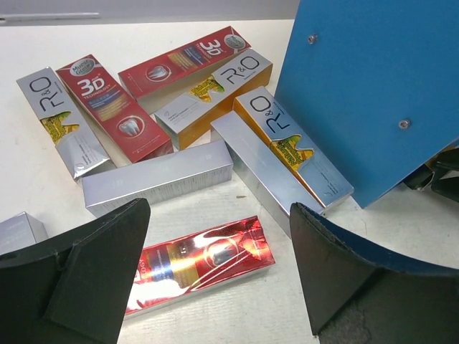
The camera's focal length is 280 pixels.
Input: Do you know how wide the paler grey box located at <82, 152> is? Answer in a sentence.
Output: Side to side, the width of the paler grey box located at <82, 152> is about 4.4 cm.
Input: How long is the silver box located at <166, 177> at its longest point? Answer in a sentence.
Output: A ruler laid along the silver box located at <166, 177> would read about 16.6 cm.
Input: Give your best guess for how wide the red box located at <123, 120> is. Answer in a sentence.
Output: The red box located at <123, 120> is roughly 5.4 cm across.
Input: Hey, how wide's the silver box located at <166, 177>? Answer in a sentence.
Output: The width of the silver box located at <166, 177> is 5.1 cm.
